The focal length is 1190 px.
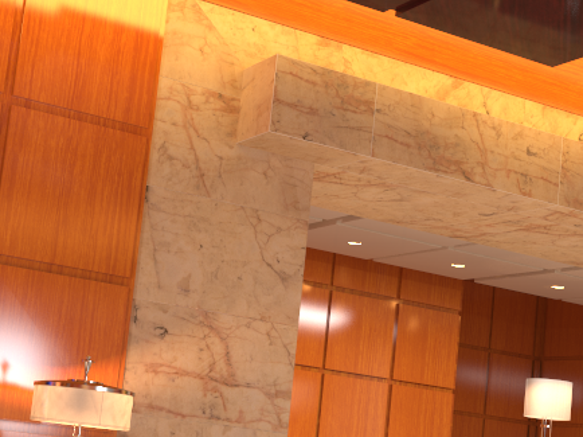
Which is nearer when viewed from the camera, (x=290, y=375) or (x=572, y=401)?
(x=290, y=375)

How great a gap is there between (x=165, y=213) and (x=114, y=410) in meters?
1.48

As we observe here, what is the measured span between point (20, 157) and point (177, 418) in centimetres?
159

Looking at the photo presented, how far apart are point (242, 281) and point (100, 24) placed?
1565 mm

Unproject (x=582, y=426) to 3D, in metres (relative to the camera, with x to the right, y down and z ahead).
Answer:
(3.39, 2.44, 14.16)

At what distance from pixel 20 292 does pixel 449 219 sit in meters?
3.25

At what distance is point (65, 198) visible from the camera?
5960 mm

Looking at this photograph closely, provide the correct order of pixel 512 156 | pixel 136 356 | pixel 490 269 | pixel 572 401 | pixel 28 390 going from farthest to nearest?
pixel 572 401 → pixel 490 269 → pixel 512 156 → pixel 136 356 → pixel 28 390

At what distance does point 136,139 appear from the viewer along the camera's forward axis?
20.4 feet

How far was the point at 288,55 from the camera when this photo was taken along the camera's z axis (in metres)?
6.84

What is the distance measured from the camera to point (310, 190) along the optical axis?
682 cm

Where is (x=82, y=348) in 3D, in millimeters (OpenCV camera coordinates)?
(-1051, 655, 5911)

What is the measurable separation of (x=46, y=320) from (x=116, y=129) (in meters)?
1.08

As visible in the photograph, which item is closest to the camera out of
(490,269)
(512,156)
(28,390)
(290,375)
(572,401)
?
(28,390)

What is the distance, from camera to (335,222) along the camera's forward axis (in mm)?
9471

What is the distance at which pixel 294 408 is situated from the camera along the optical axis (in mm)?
11079

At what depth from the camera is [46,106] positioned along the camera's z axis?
5.99 metres

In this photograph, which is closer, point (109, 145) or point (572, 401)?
point (109, 145)

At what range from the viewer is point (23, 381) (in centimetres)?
572

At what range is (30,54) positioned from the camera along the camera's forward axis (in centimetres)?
596

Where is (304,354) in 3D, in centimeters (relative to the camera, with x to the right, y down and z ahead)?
(12, 128, 1121)

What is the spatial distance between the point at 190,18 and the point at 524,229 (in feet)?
9.27
